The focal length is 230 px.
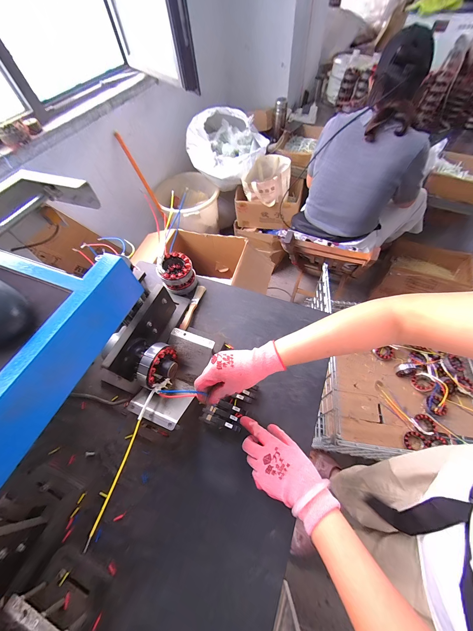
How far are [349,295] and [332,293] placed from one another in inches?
3.90

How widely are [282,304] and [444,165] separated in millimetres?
1173

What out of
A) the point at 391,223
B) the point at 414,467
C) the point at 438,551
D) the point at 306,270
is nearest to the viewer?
the point at 438,551

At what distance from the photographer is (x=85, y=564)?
0.358 metres

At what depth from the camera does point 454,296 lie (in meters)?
0.286

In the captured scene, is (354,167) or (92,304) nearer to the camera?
(92,304)

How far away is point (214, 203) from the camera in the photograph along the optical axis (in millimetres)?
1424

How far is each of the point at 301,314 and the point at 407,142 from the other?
699mm

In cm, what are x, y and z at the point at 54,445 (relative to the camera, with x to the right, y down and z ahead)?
(-36.1, 25.8, 45.5)

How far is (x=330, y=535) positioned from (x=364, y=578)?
0.043m

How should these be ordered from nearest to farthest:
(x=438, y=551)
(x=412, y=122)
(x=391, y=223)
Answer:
(x=438, y=551)
(x=412, y=122)
(x=391, y=223)

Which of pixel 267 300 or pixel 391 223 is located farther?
pixel 391 223

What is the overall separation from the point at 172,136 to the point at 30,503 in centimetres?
170.9

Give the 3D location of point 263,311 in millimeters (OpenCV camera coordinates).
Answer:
(70, -11, 590)

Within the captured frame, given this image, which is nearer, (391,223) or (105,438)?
(105,438)

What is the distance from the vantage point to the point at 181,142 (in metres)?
1.416

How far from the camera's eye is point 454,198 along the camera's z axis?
3.391ft

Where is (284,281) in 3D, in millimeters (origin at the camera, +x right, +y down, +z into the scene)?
(330, -235, 1568)

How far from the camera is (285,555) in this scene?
357 millimetres

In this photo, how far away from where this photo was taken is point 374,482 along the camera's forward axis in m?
0.585

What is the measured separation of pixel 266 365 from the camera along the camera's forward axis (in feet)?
1.148

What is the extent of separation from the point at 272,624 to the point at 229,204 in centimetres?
191.4

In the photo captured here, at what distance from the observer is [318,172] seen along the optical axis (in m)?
0.910
